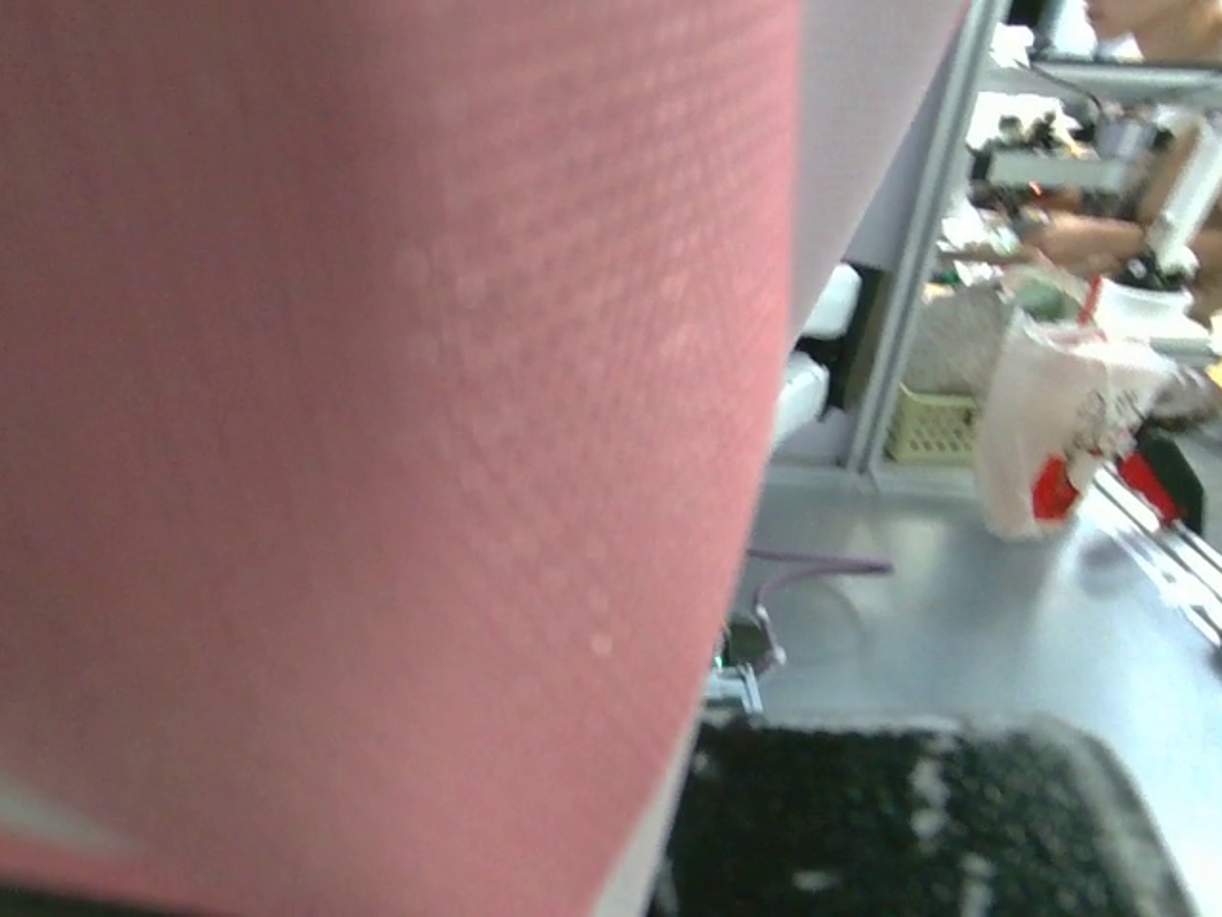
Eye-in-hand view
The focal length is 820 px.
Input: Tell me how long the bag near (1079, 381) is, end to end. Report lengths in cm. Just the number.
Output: 19.7
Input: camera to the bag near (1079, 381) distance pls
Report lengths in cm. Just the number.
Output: 66.3
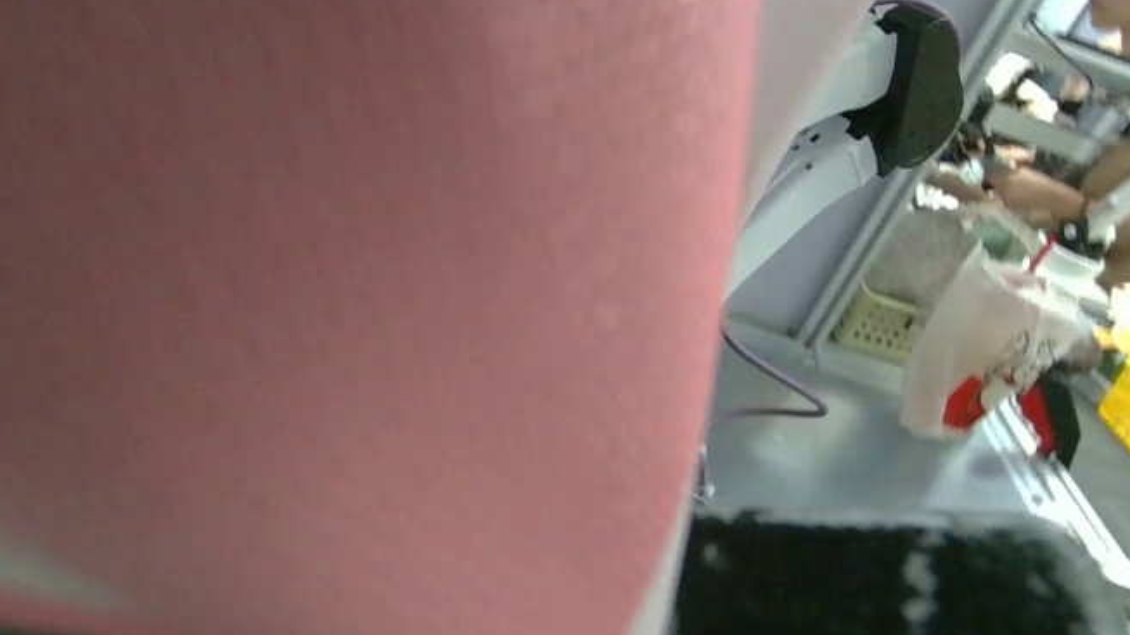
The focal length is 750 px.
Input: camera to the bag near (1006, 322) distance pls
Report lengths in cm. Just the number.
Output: 67.5
